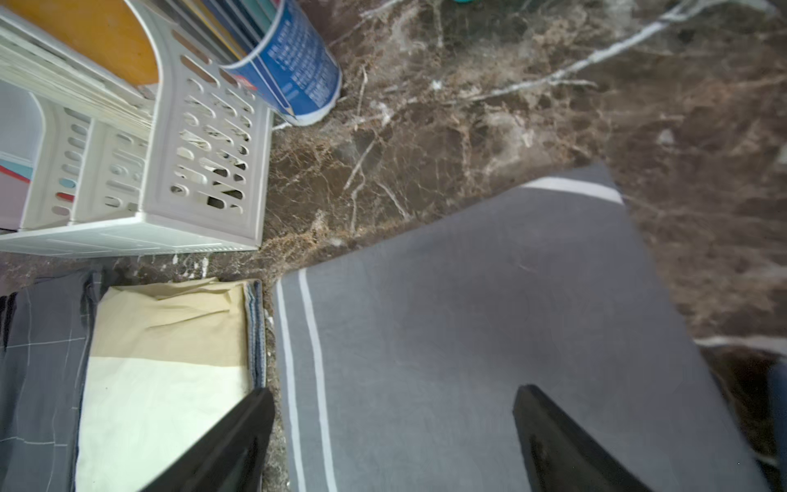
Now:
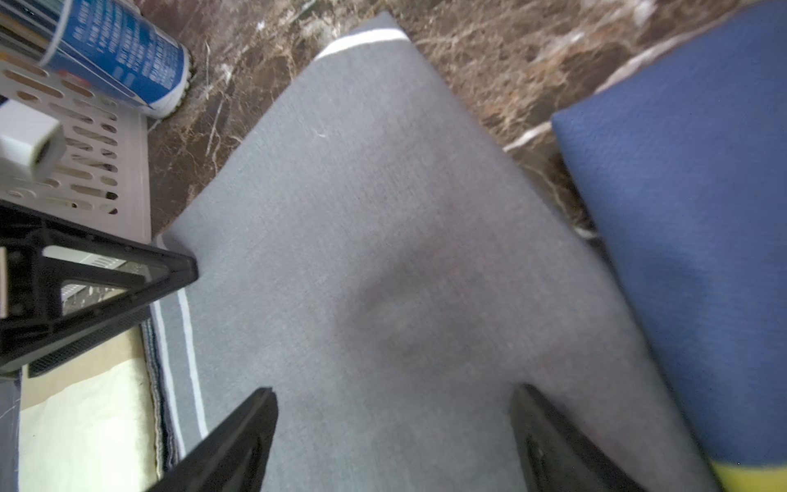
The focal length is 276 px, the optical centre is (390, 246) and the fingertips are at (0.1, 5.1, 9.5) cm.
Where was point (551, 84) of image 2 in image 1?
[755, 305]
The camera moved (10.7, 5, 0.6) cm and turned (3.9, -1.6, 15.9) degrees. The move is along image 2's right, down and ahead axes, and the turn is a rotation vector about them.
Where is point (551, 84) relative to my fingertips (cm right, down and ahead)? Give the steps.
Same point in image 1: (755, 305)
Lens distortion: small
Corrected for the turn = (755, 305) rotated by (-3.9, 1.6, -15.9) degrees = (784, 219)
Parallax in x = 784 − 551 = 233 px
Pixels from centre = 784 − 390 = 394 px
Depth = (focal length × move right − pixels from centre × move ahead) / parallax = (276 × 10.7 − 394 × 0.6) / 233 = (2953.2 − 236.4) / 233 = 2716.8 / 233 = 11.7 cm
Right of the camera ≈ 6.9 cm
Down from the camera ≈ -6.5 cm
Offset = (right, down, depth) − fingertips = (6.9, -6.5, 11.7) − (0.1, 5.1, 9.5) = (6.8, -11.6, 2.2) cm
Between the fingers? no
